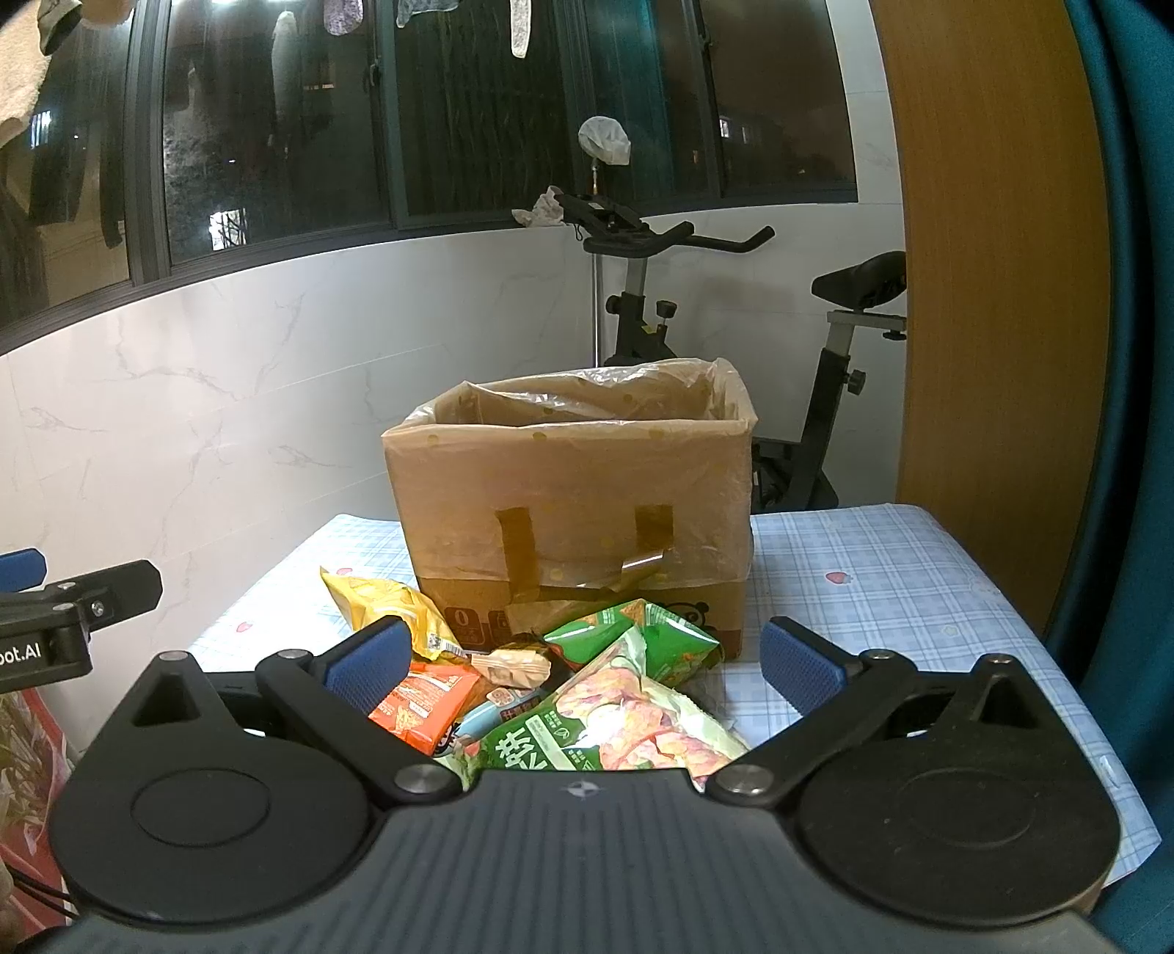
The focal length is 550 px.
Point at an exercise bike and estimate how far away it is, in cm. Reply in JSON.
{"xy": [632, 330], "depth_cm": 138.8}
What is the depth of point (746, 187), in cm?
135.9
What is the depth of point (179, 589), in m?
1.04
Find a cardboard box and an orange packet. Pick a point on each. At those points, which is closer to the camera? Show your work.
Cardboard box: pixel (580, 514), depth ≈ 41.0 cm
Orange packet: pixel (423, 698), depth ≈ 35.2 cm
Compare the depths: 35.2 < 41.0
Answer: orange packet
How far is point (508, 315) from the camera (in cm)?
154.8
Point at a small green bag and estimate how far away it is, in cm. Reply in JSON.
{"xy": [675, 649], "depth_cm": 34.6}
